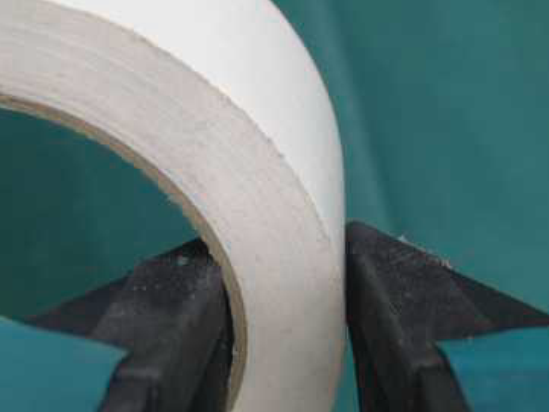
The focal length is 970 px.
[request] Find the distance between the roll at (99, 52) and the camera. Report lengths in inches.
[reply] The camera is 4.6 inches from the roll at (99, 52).
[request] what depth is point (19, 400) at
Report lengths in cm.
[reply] 8.2 centimetres from the camera.
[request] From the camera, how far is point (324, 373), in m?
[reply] Roughly 0.144 metres.
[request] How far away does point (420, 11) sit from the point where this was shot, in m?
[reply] About 0.386 metres.
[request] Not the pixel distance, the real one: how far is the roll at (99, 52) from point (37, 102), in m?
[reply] I get 0.011 metres.
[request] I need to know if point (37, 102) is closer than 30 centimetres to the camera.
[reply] yes
